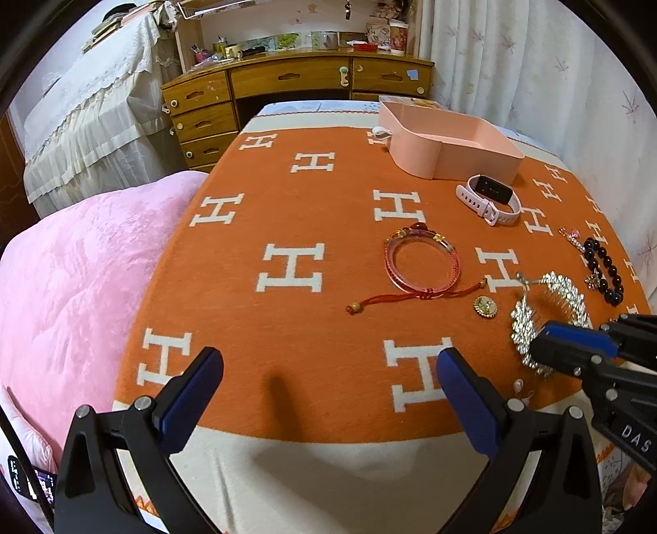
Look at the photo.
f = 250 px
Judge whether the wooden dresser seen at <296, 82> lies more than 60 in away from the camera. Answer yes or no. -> no
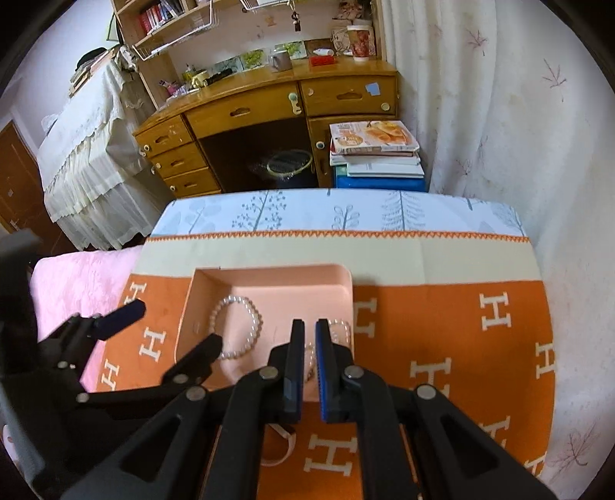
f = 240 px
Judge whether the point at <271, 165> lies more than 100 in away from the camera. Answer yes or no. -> no
